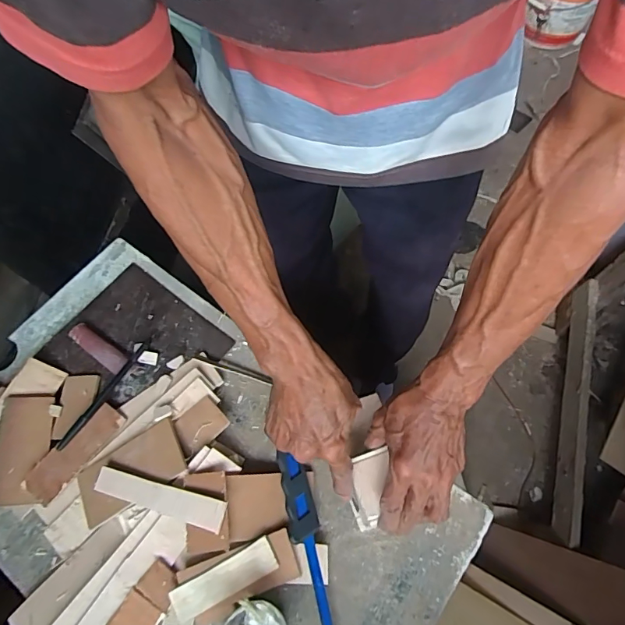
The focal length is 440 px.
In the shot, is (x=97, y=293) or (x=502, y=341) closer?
(x=502, y=341)

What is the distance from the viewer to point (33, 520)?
1.501ft

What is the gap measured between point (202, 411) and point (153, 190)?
27.0 cm

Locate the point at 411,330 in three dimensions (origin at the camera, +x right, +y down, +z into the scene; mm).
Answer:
(179, 32, 793)

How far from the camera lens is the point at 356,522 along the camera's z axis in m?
0.451

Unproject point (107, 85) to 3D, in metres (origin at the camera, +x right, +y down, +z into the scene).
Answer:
(-0.114, -0.126, 0.244)

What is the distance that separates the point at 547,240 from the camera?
11.17 inches

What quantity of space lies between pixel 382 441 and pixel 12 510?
1.277 feet

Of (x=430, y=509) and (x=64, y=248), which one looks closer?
(x=430, y=509)

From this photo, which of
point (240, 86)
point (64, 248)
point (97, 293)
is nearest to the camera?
point (240, 86)

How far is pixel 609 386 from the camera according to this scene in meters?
1.062

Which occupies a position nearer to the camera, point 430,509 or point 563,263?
point 563,263

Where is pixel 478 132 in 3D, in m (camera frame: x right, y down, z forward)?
(0.167, -0.182, 0.444)

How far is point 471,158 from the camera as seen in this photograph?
46.4cm

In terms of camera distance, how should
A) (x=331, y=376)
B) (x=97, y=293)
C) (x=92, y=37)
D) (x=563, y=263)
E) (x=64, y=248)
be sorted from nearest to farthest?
(x=92, y=37)
(x=563, y=263)
(x=331, y=376)
(x=97, y=293)
(x=64, y=248)

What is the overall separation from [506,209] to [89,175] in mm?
799

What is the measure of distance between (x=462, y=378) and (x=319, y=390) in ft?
0.391

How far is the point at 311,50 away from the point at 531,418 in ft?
3.393

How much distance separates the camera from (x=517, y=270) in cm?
30.3

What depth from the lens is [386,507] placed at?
15.87 inches

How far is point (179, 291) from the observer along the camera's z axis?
56.5 cm

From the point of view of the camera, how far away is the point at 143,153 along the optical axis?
28.2 cm

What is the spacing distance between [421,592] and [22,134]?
2.677ft
